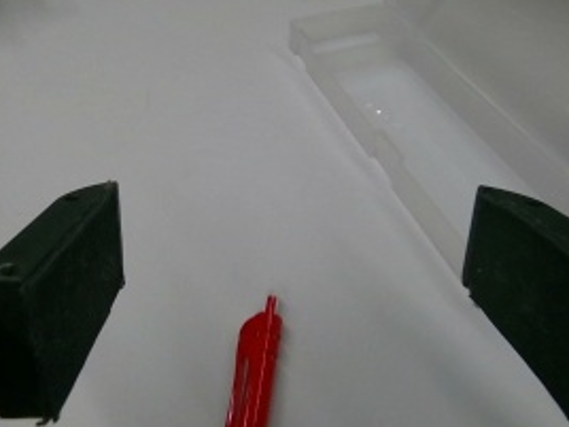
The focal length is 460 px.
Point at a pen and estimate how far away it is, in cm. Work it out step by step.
Pixel: (253, 366)
Edges: (236, 360), (276, 366)
Size in the image = √((276 − 236)² + (366 − 360)²) = 40 px
True size ≈ 1.5 cm
Distance = focal length × true size / size in the image = 460 × 1.5 / 40 = 17.2 cm
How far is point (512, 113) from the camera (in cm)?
26.3
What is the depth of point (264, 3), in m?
0.365
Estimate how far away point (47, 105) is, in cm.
28.4
